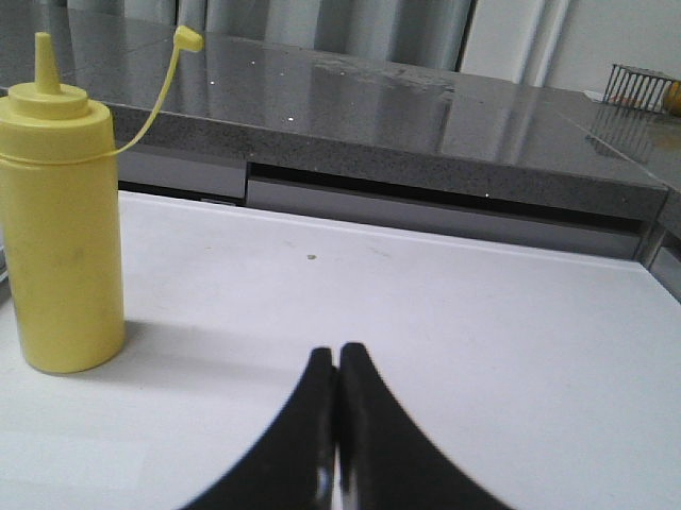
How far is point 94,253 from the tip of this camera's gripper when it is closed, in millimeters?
236

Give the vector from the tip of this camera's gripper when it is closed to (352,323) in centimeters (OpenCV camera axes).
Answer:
(1.0, 3.4, 31.2)

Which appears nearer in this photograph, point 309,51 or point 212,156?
point 212,156

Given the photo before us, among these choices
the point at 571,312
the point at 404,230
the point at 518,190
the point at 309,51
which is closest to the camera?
the point at 571,312

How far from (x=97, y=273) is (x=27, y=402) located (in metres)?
0.086

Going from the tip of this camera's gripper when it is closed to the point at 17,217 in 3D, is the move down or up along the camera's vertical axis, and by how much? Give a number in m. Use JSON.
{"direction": "up", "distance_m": 0.045}

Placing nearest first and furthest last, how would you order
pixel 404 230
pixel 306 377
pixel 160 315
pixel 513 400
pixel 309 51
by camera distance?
pixel 306 377 < pixel 513 400 < pixel 160 315 < pixel 404 230 < pixel 309 51

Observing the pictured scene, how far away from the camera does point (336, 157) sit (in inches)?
21.62

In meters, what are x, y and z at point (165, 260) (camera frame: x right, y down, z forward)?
(-0.154, 0.016, 0.472)

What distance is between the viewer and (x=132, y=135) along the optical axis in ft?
1.792

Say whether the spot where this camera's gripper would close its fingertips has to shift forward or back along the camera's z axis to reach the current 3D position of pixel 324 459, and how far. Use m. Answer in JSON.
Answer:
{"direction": "back", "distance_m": 0.043}

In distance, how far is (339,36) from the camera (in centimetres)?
113.1

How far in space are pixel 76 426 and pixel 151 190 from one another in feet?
1.112

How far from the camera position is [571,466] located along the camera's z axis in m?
0.329

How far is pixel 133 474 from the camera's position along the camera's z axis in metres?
0.282

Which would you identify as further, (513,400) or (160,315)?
(160,315)

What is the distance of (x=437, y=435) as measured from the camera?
1.105ft

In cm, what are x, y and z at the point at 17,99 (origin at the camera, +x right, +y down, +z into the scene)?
(-16.0, -7.2, 26.5)

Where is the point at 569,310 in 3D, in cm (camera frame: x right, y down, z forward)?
(21.9, 6.4, 49.6)

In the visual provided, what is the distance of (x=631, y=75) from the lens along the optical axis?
1.031m

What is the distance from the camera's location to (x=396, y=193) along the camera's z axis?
0.607 meters

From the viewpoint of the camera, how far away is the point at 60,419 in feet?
1.000

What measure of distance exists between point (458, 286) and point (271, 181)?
23.7 cm

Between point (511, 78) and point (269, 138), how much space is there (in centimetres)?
75.0

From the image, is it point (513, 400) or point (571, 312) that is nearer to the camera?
point (513, 400)

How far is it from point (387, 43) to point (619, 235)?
672 millimetres

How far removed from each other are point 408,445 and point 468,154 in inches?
20.53
